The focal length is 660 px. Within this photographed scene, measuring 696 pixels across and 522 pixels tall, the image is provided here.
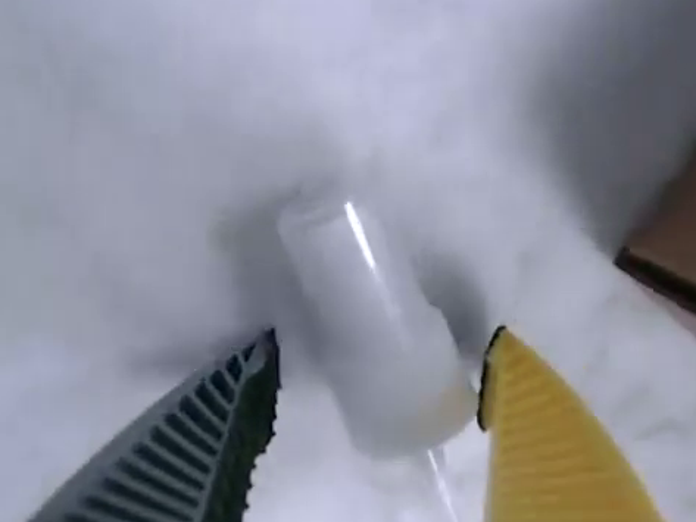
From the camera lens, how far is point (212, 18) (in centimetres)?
11.5

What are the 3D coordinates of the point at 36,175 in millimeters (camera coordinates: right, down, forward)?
(-55, -15, 115)

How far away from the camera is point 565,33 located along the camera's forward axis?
0.128m

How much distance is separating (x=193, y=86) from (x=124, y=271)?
0.036 metres

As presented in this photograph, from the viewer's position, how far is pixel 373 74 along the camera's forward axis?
0.402ft

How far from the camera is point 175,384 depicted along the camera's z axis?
0.126 metres

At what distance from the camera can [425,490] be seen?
14.0 centimetres

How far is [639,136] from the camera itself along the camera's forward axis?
0.442ft

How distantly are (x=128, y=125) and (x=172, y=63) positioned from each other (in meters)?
0.013

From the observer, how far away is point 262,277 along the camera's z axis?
0.125m

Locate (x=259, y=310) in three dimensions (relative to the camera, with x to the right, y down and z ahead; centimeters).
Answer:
(-1.7, 1.0, 12.6)

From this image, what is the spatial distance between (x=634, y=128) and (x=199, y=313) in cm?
9.3

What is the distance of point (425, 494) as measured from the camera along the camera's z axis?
0.140 m

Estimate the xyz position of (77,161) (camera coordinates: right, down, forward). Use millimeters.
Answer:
(-48, -18, 115)

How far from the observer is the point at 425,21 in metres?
0.123

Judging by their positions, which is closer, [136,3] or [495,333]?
[136,3]

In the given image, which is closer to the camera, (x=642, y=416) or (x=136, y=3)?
(x=136, y=3)

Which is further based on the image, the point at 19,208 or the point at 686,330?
the point at 686,330

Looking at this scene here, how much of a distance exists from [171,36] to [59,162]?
0.097 feet

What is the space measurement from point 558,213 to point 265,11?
0.069 m
